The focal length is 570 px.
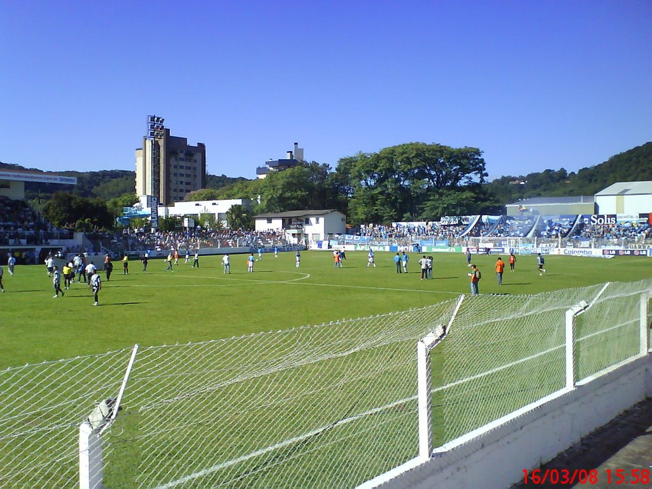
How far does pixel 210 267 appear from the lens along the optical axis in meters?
46.6

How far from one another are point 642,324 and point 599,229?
6040cm

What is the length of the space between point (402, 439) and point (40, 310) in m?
17.5

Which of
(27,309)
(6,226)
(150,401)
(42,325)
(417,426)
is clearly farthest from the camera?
(6,226)

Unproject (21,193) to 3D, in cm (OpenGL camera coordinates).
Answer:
(-3326, 553, -6275)

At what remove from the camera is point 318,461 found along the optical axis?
241 inches

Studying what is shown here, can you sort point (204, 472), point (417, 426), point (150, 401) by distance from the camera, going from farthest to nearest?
1. point (150, 401)
2. point (417, 426)
3. point (204, 472)

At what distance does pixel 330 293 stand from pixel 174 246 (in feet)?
150

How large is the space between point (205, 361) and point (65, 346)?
4732 mm

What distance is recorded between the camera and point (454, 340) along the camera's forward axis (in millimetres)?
9719

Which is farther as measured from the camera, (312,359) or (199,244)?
(199,244)

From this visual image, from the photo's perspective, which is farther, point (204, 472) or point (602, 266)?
point (602, 266)

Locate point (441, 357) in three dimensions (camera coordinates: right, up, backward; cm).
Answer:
(207, -202, -1027)

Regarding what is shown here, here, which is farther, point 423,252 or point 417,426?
point 423,252

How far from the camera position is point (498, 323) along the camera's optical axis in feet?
37.0

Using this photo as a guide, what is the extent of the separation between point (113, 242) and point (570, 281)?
49.1 m

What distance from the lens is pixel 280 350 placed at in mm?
11617

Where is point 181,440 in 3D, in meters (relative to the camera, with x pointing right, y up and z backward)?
(-1.64, -2.21, -6.50)

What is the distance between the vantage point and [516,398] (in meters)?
7.68

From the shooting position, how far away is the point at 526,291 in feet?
86.5

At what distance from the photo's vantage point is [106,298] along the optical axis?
24531 mm

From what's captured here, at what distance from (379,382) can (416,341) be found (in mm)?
932

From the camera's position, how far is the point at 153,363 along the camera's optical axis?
1074 centimetres
